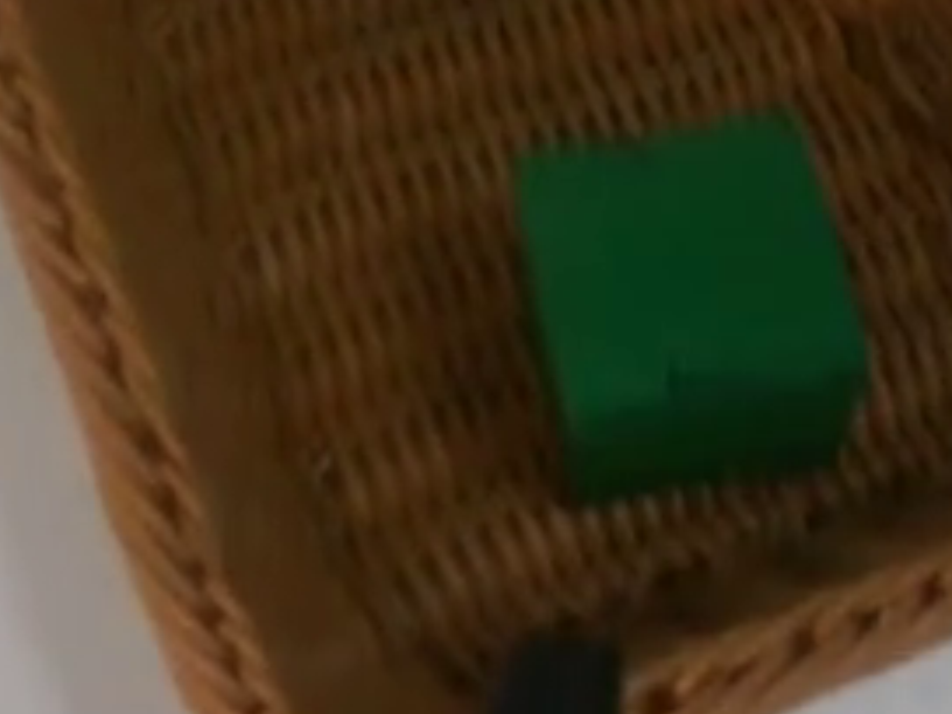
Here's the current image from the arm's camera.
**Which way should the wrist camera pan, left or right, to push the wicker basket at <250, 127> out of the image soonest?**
right

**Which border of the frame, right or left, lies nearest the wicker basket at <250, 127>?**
left

